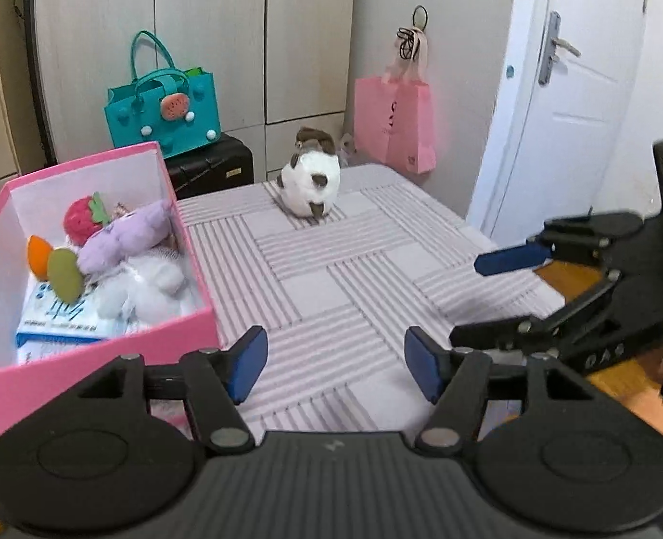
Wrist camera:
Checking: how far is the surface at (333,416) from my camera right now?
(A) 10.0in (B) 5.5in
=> (A)
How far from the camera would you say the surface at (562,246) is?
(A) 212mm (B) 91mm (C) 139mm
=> (A)
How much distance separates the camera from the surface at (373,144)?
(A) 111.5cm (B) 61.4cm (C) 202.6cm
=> (A)
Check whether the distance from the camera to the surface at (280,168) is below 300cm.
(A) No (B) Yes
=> (B)
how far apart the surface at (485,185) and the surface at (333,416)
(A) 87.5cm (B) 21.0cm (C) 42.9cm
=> (A)
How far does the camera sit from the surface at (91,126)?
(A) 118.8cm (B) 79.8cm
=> (B)
